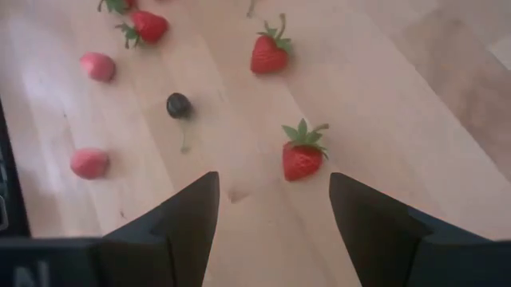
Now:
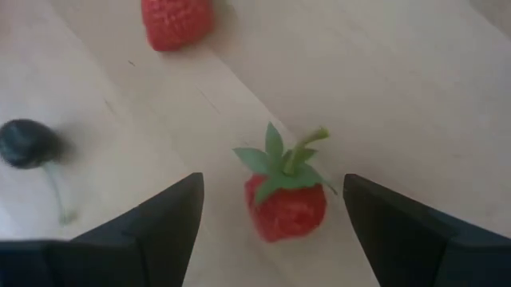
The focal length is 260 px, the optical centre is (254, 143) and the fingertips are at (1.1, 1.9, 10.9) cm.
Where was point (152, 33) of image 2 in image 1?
[254, 64]
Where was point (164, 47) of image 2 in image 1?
[258, 71]
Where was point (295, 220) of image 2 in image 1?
[302, 161]
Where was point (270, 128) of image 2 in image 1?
[302, 121]
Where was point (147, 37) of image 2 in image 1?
[250, 65]
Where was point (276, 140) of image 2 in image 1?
[304, 126]
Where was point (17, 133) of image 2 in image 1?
[176, 100]
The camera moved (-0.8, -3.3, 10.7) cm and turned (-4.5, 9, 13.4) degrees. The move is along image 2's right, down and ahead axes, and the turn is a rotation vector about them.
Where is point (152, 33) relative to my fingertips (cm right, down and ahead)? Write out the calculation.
In image 1: (254, 64)
Lens distortion: small
Corrected for the turn = (254, 64) rotated by (4.5, -9, -13.4) degrees = (191, 47)
Shift in x = 191 - 152 = 39 px
Pixels from centre = 191 - 254 = -63 px
Depth = (focal length · move right - pixels from centre · move ahead) / shift = (260 · (-0.8) - (-63) · 10.7) / 39 = (-208 - (-674.1)) / 39 = 466.1 / 39 = 12.0 cm
Right of the camera = (x - centre x) · depth / focal length = (152 - 254) · 12.0 / 260 = -4.7 cm
Down from the camera = (y - centre y) · depth / focal length = (33 - 143) · 12.0 / 260 = -5.1 cm
Offset = (right, down, depth) - fingertips = (-4.7, -5.1, 12.0) - (1.1, 1.9, 10.9) = (-5.8, -7.0, 1.1) cm
Between the fingers? no
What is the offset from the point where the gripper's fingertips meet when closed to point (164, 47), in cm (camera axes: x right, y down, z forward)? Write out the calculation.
In image 1: (258, 71)
Lens distortion: small
Corrected for the turn = (258, 71) rotated by (4.5, -9, -13.4) degrees = (197, 53)
Shift in x = 197 - 164 = 33 px
Pixels from centre = 197 - 254 = -57 px
Depth = (focal length · move right - pixels from centre · move ahead) / shift = (260 · (-0.8) - (-57) · 10.7) / 33 = (-208 - (-609.9)) / 33 = 401.9 / 33 = 12.2 cm
Right of the camera = (x - centre x) · depth / focal length = (164 - 254) · 12.2 / 260 = -4.2 cm
Down from the camera = (y - centre y) · depth / focal length = (47 - 143) · 12.2 / 260 = -4.5 cm
Offset = (right, down, depth) - fingertips = (-4.2, -4.5, 12.2) - (1.1, 1.9, 10.9) = (-5.3, -6.4, 1.3) cm
Between the fingers? no
